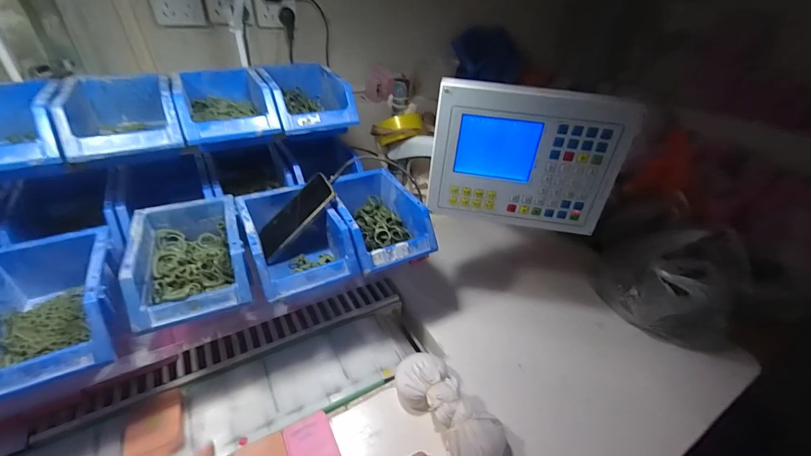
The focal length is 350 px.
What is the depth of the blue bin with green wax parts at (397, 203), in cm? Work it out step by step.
Edges: (364, 171), (397, 266)
Real size parallel to the image plane ≈ 15.6 cm
Size in the image = sqrt((397 - 364)^2 + (266 - 171)^2) = 101 px
Distance from the camera = focal length * real size / size in the image = 350 * 15.6 / 101 = 54.1 cm
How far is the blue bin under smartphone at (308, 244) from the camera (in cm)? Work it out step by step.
Edges: (277, 188), (309, 293)
Real size parallel to the image plane ≈ 15.6 cm
Size in the image = sqrt((309 - 277)^2 + (293 - 188)^2) = 110 px
Distance from the camera = focal length * real size / size in the image = 350 * 15.6 / 110 = 49.6 cm
